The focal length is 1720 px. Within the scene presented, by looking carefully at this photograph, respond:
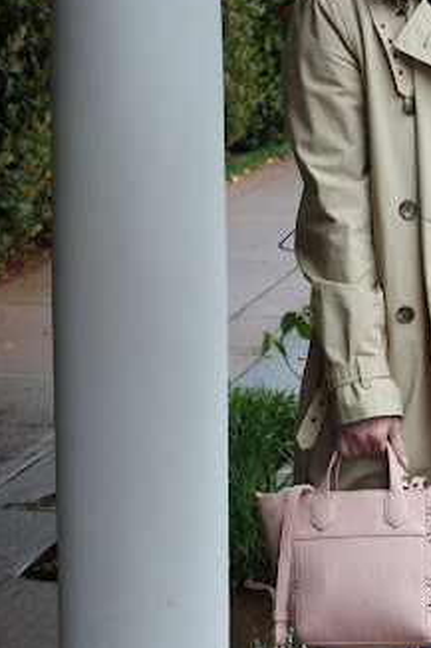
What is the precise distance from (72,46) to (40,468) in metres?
3.09

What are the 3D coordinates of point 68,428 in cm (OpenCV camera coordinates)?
(-27, 19, 320)

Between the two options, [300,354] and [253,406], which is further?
[300,354]

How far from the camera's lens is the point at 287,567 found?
2.52m

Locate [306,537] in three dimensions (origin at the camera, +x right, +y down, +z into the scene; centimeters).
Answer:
(13, 31, 252)

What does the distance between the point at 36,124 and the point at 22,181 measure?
37 cm

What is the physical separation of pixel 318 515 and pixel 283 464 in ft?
8.91

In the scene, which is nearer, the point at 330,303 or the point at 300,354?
the point at 330,303

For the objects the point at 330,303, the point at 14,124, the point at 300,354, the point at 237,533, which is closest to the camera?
the point at 330,303

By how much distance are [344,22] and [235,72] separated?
35.6 feet

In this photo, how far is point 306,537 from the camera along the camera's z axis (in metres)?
2.52

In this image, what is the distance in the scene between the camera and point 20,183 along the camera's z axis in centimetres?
950

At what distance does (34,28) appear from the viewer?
32.2ft

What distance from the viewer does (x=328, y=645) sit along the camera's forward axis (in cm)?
251

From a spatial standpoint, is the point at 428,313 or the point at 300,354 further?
the point at 300,354

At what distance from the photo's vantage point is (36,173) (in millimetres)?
9689

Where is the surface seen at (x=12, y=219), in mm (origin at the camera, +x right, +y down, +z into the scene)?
(-1115, -573, 9591)

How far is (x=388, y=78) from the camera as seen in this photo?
101 inches

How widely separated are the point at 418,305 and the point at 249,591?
2386 mm

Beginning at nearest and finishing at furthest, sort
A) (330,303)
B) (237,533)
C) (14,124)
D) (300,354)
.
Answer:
1. (330,303)
2. (237,533)
3. (300,354)
4. (14,124)

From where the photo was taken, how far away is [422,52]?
2559 mm

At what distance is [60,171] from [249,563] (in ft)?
6.39

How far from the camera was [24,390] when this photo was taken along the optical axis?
23.4ft
